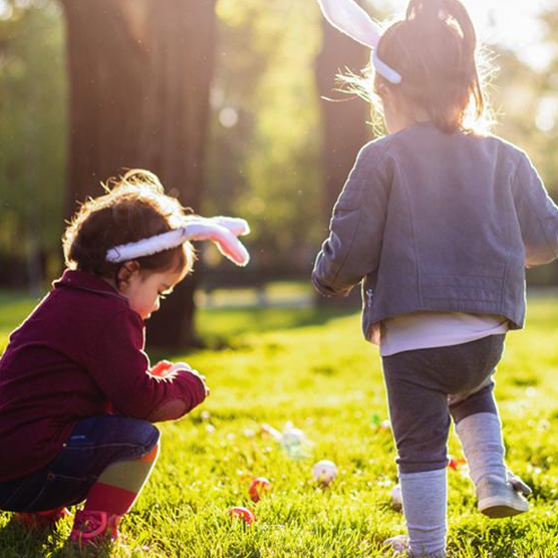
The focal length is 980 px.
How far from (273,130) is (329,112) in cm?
2129

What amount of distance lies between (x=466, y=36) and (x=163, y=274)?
1.24m

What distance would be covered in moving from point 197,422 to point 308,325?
7447mm

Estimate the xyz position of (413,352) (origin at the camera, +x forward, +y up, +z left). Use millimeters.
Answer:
(3016, -226, -415)

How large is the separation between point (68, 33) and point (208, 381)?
308cm

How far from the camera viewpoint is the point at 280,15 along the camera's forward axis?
26.4 m

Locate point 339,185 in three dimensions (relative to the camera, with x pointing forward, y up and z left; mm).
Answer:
(13488, 1297, -839)

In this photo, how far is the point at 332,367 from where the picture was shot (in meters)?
7.94

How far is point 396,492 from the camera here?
12.3 ft

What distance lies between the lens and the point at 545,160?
34535 mm

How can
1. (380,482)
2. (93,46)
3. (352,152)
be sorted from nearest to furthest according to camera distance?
(380,482), (93,46), (352,152)

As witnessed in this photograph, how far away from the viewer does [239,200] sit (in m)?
37.8

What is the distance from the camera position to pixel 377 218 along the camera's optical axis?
3041mm

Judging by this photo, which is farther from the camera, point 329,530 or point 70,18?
point 70,18

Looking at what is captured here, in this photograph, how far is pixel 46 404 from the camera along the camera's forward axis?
2.99 m

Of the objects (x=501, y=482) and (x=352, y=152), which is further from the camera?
(x=352, y=152)

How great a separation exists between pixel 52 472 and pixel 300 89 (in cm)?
3208

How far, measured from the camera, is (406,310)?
2.94 metres

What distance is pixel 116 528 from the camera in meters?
3.13

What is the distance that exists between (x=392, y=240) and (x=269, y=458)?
5.53ft

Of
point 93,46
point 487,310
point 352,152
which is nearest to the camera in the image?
point 487,310

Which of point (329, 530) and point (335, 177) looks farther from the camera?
point (335, 177)

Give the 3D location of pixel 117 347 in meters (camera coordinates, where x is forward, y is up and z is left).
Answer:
(2.98, -0.21, 0.49)
